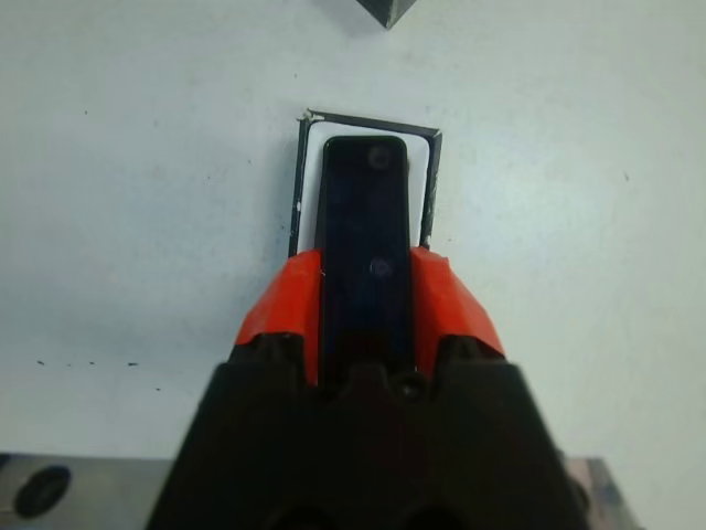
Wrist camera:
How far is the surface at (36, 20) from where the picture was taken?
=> 117 millimeters
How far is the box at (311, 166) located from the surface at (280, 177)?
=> 27 millimeters
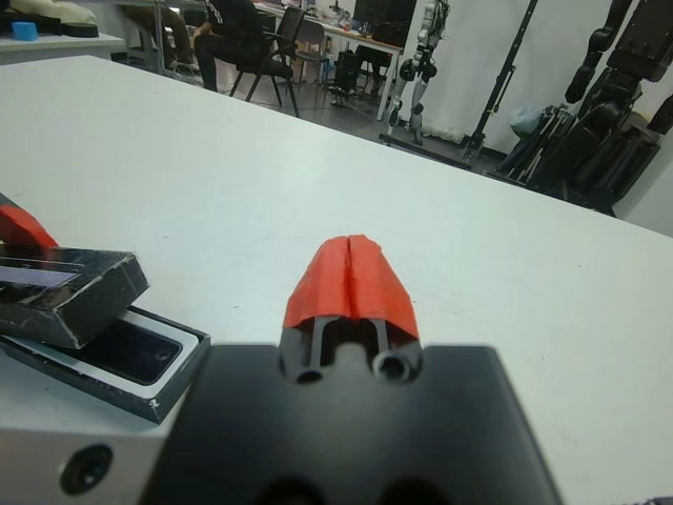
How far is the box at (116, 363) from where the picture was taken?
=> 168 millimeters
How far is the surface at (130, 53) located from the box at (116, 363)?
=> 4468 millimeters
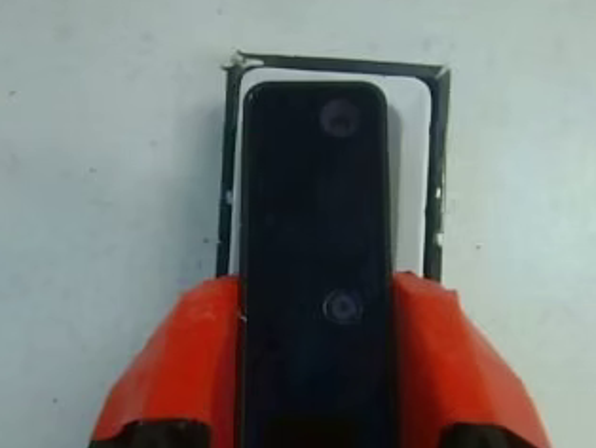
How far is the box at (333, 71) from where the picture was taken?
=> 133 millimeters
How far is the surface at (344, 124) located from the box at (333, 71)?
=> 20 millimeters
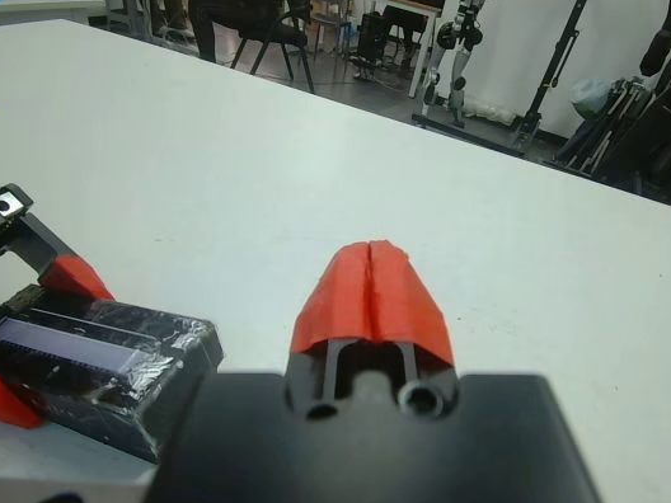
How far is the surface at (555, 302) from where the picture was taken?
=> 307 millimeters
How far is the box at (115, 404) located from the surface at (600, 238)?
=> 479 millimeters
